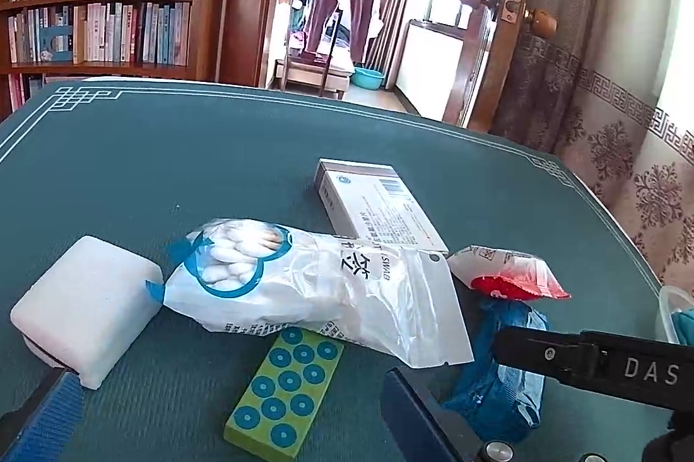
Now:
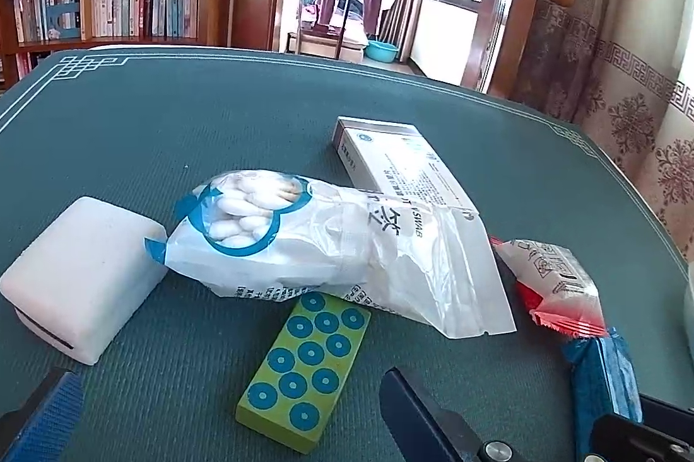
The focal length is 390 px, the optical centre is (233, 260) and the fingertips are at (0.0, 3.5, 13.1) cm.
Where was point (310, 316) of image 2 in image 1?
[289, 348]
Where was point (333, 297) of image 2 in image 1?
[310, 331]
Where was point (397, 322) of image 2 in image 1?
[366, 353]
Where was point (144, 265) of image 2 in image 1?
[143, 301]
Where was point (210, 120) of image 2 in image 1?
[200, 158]
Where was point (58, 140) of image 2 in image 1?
[56, 173]
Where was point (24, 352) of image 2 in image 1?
[30, 373]
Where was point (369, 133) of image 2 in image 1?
[348, 175]
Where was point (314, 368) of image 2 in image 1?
[292, 394]
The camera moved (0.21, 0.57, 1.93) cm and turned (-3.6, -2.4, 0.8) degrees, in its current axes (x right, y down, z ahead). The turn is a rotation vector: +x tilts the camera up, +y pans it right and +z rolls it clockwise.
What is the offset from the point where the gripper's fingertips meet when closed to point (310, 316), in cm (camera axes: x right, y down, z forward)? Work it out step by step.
Same point in image 1: (289, 348)
Lens distortion: small
Corrected for the turn = (289, 348) rotated by (3.6, 2.4, -0.8) degrees = (306, 322)
Disparity in y = 322 - 316 = 6 px, too small to triangulate
Depth ≈ 14.4 cm
Right of the camera = (x - centre x) * depth / focal length = (310 - 233) * 14.4 / 390 = 2.8 cm
Down from the camera = (y - centre y) * depth / focal length = (316 - 260) * 14.4 / 390 = 2.1 cm
Offset = (right, down, depth) - fingertips = (2.8, 2.1, 14.4) - (0.0, 3.5, 13.1) = (2.8, -1.4, 1.3) cm
Is that point where the fingertips would close? no
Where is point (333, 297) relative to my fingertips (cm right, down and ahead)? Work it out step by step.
Same point in image 1: (310, 331)
Lens distortion: small
Corrected for the turn = (310, 331) rotated by (3.6, 2.4, -0.8) degrees = (327, 305)
Disparity in y = 305 - 297 = 8 px, too small to triangulate
Depth ≈ 15.0 cm
Right of the camera = (x - centre x) * depth / focal length = (333 - 233) * 15.0 / 390 = 3.8 cm
Down from the camera = (y - centre y) * depth / focal length = (297 - 260) * 15.0 / 390 = 1.4 cm
Offset = (right, down, depth) - fingertips = (3.8, 1.4, 15.0) - (0.0, 3.5, 13.1) = (3.8, -2.1, 1.9) cm
Is that point where the fingertips would close? no
